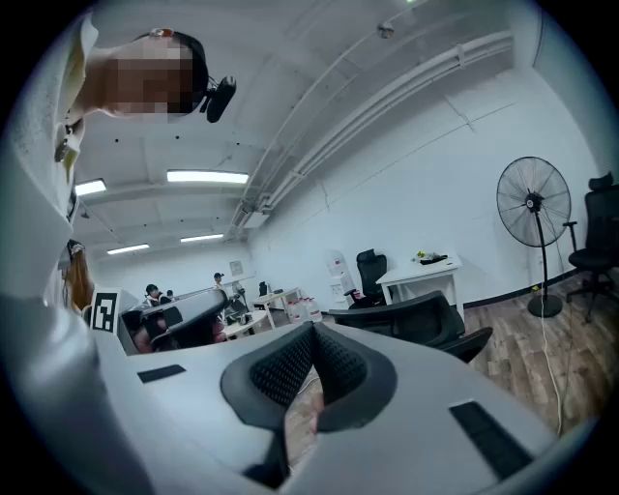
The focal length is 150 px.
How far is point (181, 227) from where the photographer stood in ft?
13.333

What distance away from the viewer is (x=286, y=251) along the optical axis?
411.3 cm

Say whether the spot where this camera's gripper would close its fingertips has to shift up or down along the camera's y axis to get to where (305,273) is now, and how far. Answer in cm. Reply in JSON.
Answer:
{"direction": "down", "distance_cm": 58.5}

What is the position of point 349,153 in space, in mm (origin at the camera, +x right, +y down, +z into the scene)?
(708, -1746, 2411)

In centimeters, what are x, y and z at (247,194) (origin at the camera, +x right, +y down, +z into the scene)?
(-175.6, -144.1, 371.9)

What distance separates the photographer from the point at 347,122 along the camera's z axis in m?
1.673

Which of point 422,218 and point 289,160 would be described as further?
point 289,160

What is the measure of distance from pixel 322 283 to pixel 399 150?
9.495 feet

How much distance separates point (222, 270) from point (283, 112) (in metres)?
5.623

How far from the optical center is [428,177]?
5.148 feet

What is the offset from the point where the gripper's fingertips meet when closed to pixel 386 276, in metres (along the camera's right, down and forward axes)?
(1.012, 0.344, 1.725)

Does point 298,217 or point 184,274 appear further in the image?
point 184,274

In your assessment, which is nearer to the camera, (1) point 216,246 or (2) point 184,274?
(2) point 184,274

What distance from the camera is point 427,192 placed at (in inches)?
63.64

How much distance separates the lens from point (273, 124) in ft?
7.467

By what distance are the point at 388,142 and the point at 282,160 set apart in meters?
2.050

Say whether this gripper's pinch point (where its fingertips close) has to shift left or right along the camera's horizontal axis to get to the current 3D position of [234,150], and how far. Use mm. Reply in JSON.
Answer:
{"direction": "left", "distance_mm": 1576}

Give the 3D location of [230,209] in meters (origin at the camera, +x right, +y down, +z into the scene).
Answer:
(-2.607, -1.234, 4.341)

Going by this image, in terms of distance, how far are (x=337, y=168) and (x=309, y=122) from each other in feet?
3.357

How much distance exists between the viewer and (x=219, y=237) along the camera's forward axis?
16.620 feet

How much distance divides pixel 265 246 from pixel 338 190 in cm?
336.8

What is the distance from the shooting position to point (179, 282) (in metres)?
4.279

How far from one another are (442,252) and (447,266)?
1.681 ft

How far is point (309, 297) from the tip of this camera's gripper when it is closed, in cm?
368.2

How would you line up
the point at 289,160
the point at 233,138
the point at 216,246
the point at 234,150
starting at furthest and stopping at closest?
1. the point at 216,246
2. the point at 289,160
3. the point at 234,150
4. the point at 233,138

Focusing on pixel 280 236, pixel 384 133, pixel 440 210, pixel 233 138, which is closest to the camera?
pixel 440 210

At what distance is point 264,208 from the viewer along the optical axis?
3.743m
